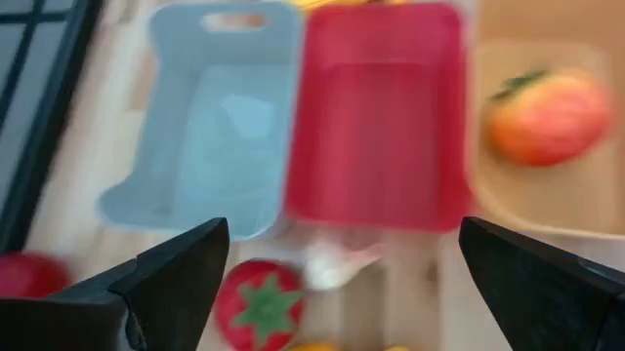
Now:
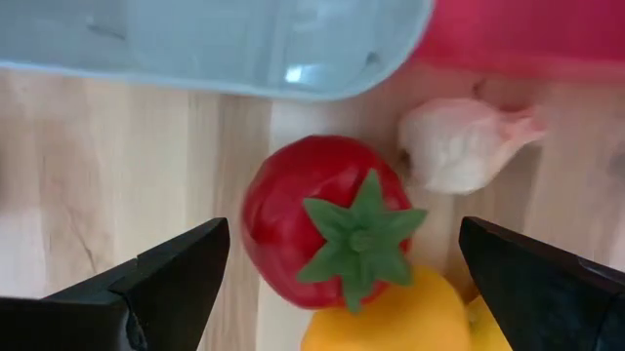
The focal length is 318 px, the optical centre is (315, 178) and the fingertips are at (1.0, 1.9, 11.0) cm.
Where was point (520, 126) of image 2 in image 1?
[361, 253]
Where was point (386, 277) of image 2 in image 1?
[278, 327]
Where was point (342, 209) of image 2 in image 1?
[255, 290]
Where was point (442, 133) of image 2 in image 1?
[313, 256]
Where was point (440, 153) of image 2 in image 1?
[314, 267]
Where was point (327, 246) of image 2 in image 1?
[247, 309]
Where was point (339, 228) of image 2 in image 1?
[253, 300]
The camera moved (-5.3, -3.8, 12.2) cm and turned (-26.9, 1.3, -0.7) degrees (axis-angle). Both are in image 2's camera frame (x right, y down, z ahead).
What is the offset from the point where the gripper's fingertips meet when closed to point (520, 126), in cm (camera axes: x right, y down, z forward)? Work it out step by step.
Match in image 1: (361, 253)
Lens distortion: small
Corrected for the turn = (361, 253) rotated by (26.9, -1.3, 0.7) degrees = (354, 101)
Parallax in x = 354 - 520 = -166 px
Pixels from centre = 354 - 315 = 39 px
Depth = (focal length × move right - pixels from centre × move ahead) / parallax = (318 × (-5.3) - 39 × 12.2) / (-166) = (-1685.4 - 475.8) / (-166) = -2161.2 / (-166) = 13.0 cm
Right of the camera ≈ 8.5 cm
Down from the camera ≈ -2.2 cm
Offset = (right, down, depth) - fingertips = (8.5, -2.2, 13.0) - (1.0, 1.9, 11.0) = (7.5, -4.1, 2.0) cm
If I closed now, would that point be between the fingertips? no
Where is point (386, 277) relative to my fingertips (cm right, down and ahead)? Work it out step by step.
Match in image 1: (278, 327)
Lens distortion: small
Corrected for the turn = (278, 327) rotated by (26.9, -1.3, 0.7) degrees = (274, 168)
Parallax in x = 274 - 386 = -112 px
Pixels from centre = 274 - 315 = -41 px
Depth = (focal length × move right - pixels from centre × move ahead) / parallax = (318 × (-5.3) - (-41) × 12.2) / (-112) = (-1685.4 - (-500.2)) / (-112) = -1185.2 / (-112) = 10.6 cm
Right of the camera = (x - centre x) × depth / focal length = (386 - 315) × 10.6 / 318 = 2.4 cm
Down from the camera = (y - centre y) × depth / focal length = (277 - 178) × 10.6 / 318 = 3.3 cm
Offset = (right, down, depth) - fingertips = (2.4, 3.3, 10.6) - (1.0, 1.9, 11.0) = (1.4, 1.4, -0.4) cm
If I closed now, would that point be between the fingertips? maybe
